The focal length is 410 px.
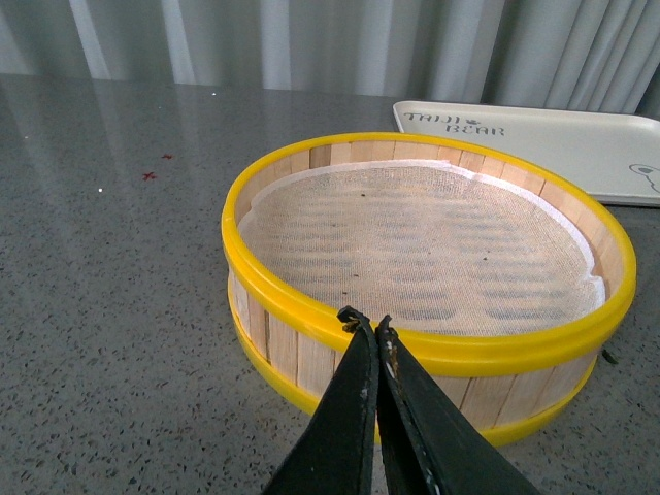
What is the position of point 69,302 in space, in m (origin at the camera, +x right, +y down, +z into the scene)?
(-0.157, 0.030, 0.247)

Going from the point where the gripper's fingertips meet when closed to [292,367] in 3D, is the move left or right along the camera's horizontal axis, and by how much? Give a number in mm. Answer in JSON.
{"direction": "left", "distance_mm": 26}

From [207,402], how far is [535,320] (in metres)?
0.169

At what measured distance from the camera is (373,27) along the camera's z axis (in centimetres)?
62.8

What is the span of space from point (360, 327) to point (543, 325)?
0.150 meters

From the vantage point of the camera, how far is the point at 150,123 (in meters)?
0.528

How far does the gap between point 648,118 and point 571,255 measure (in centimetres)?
52.9

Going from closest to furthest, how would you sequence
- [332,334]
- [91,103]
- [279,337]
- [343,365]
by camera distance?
[343,365] < [332,334] < [279,337] < [91,103]

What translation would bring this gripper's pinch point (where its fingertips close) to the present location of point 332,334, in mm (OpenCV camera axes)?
(-8, 9, 54)

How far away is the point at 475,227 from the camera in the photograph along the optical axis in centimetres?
29.1

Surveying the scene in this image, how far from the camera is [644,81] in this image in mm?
642

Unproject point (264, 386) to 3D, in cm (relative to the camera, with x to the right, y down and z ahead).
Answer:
(-3.3, 6.6, 20.6)

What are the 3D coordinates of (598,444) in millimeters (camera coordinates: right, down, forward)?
(124, 88, 188)

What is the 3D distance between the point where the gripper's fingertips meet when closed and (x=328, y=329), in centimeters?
5.6

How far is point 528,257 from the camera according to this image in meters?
0.262

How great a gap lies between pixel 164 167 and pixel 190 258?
16.7 centimetres

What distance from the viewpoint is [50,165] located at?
40.6 centimetres

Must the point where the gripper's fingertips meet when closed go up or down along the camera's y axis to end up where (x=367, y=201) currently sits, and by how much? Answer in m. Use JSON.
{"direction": "up", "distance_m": 0.061}

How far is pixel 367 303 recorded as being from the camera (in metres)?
0.218

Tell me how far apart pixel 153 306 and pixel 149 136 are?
31.0 centimetres

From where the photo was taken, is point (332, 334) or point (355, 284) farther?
point (355, 284)

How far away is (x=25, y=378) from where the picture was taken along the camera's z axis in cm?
20.1

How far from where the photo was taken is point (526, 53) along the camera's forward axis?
63.0 cm

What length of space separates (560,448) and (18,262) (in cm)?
33.9

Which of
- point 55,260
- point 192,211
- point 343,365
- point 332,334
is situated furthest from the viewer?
point 192,211

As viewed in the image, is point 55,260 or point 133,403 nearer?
point 133,403

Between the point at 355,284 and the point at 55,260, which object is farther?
the point at 55,260
